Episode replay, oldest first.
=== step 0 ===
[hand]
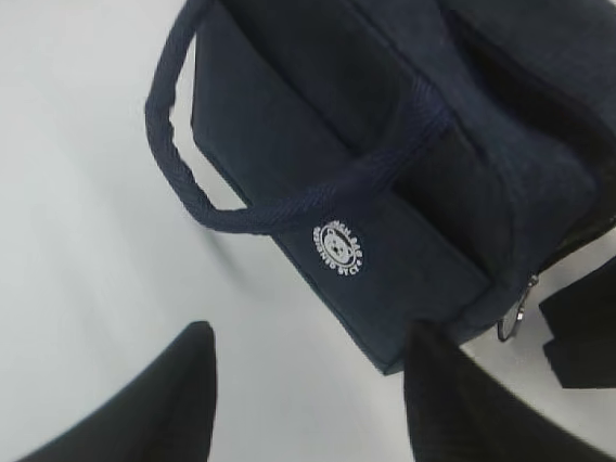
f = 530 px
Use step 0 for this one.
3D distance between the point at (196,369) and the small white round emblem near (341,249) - 17.1 centimeters
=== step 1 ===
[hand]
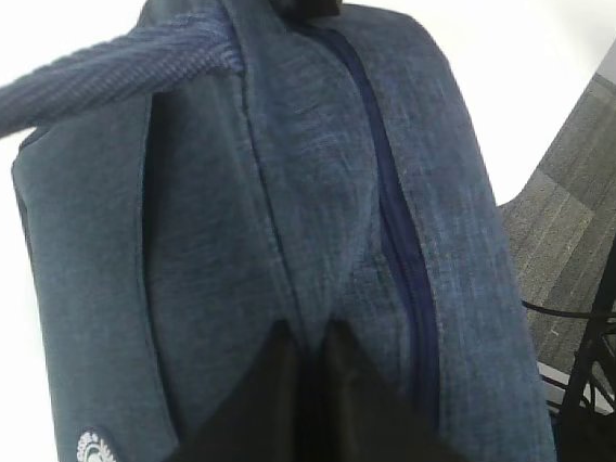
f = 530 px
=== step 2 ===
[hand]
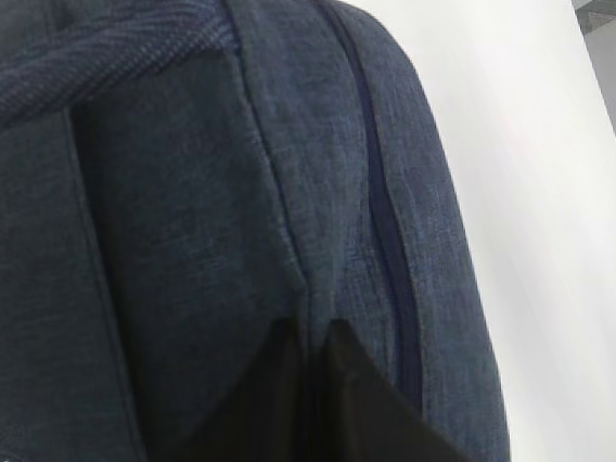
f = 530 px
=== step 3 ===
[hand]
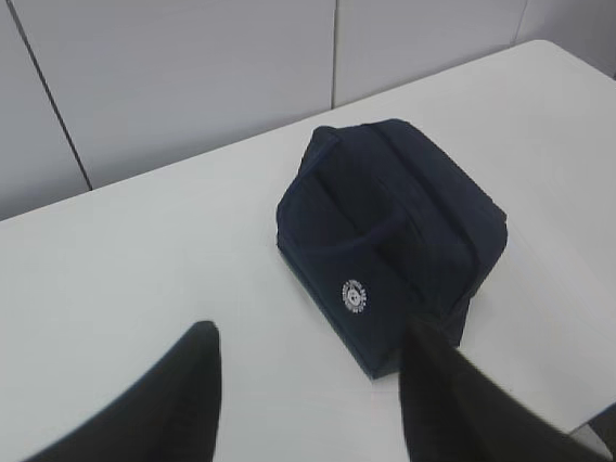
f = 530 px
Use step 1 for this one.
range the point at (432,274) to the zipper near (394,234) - 1.2 centimeters
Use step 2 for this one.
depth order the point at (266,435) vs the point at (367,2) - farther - the point at (367,2)
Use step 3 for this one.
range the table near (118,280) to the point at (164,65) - 25.0 centimeters
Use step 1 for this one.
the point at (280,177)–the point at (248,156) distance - 0.8 centimeters
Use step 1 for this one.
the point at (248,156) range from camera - 11.3 centimeters
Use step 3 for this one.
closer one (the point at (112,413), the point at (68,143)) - the point at (112,413)
